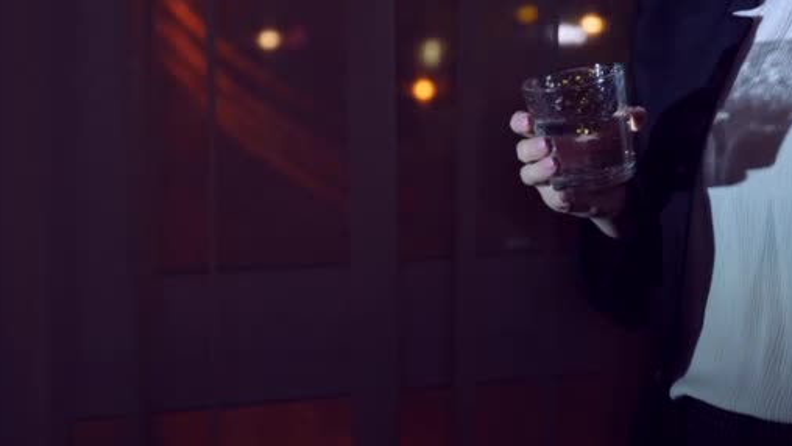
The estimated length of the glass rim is 0.078 metres.
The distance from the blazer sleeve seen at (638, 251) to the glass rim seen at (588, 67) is 0.192 metres.
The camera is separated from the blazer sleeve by 0.967 metres.
